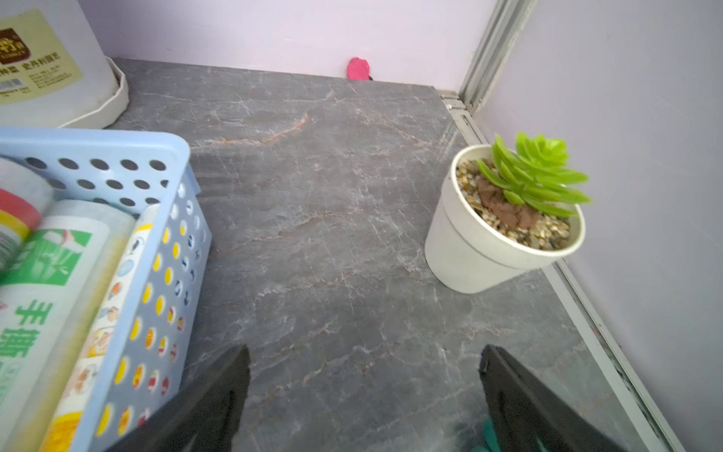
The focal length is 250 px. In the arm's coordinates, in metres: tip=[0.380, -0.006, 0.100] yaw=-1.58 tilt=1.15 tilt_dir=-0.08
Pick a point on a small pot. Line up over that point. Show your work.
Small pot: at (473, 258)
Going straight down, the gripper lands at: (342, 395)
Error right in the picture ≈ 0.080 m
Error up in the picture ≈ 0.070 m
Picture right, in the arm's axes = (cos(yaw), sin(yaw)) = (cos(-1.58), sin(-1.58)) = (-0.009, -1.000)
Picture up, in the arm's axes = (-sin(yaw), cos(yaw)) = (1.000, -0.009)
Move = error right × picture right + error up × picture up = 0.080 × (-0.009, -1.000) + 0.070 × (1.000, -0.009) = (0.069, -0.081) m
New position = tip + move = (0.380, -0.006) + (0.069, -0.081) = (0.449, -0.087) m
Length of the move = √(0.069² + (-0.081)²) = 0.106 m
Lined up already (within 0.02 m)? 0.106 ≥ 0.02, so no
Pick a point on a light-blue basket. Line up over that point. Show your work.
Light-blue basket: at (141, 161)
Going straight down, the gripper lands at: (342, 395)
Error right in the picture ≈ -0.134 m
Error up in the picture ≈ 0.100 m
Picture right, in the arm's axes = (cos(yaw), sin(yaw)) = (cos(-1.58), sin(-1.58)) = (-0.009, -1.000)
Picture up, in the arm's axes = (-sin(yaw), cos(yaw)) = (1.000, -0.009)
Move = error right × picture right + error up × picture up = -0.134 × (-0.009, -1.000) + 0.100 × (1.000, -0.009) = (0.101, 0.133) m
New position = tip + move = (0.380, -0.006) + (0.101, 0.133) = (0.481, 0.127) m
Length of the move = √(0.101² + 0.133²) = 0.167 m
Lined up already (within 0.02 m)? 0.167 ≥ 0.02, so no
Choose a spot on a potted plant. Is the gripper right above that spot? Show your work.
Potted plant: at (508, 223)
Going straight down, the gripper lands at: (342, 395)
Error right in the picture ≈ 0.096 m
Error up in the picture ≈ 0.083 m
Picture right, in the arm's axes = (cos(yaw), sin(yaw)) = (cos(-1.58), sin(-1.58)) = (-0.009, -1.000)
Picture up, in the arm's axes = (-sin(yaw), cos(yaw)) = (1.000, -0.009)
Move = error right × picture right + error up × picture up = 0.096 × (-0.009, -1.000) + 0.083 × (1.000, -0.009) = (0.082, -0.097) m
New position = tip + move = (0.380, -0.006) + (0.082, -0.097) = (0.462, -0.103) m
Length of the move = √(0.082² + (-0.097)²) = 0.127 m
Lined up (within 0.02 m)? 0.127 ≥ 0.02, so no
